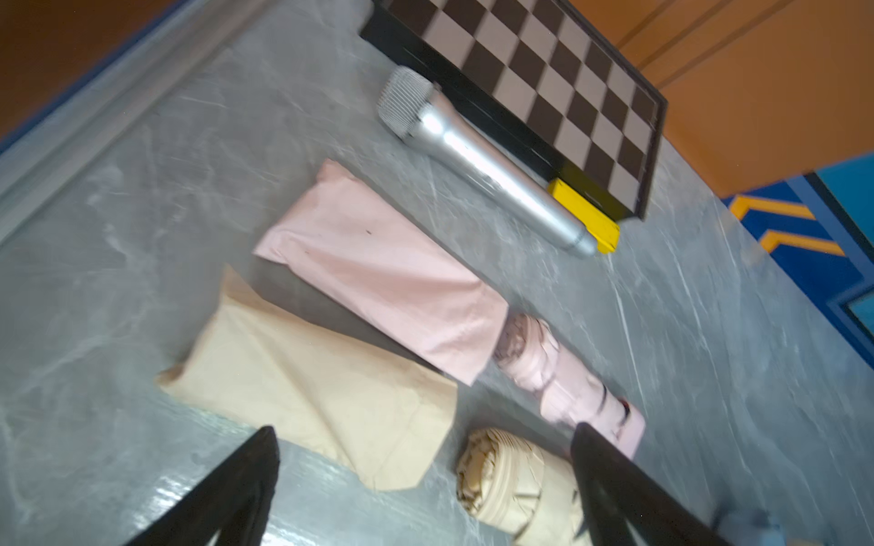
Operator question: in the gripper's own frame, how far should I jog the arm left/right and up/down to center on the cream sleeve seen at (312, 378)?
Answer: 6.8 centimeters left, 4.9 centimeters down
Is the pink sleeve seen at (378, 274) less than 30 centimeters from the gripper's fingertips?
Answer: yep
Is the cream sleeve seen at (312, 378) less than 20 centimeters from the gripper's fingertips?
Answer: yep
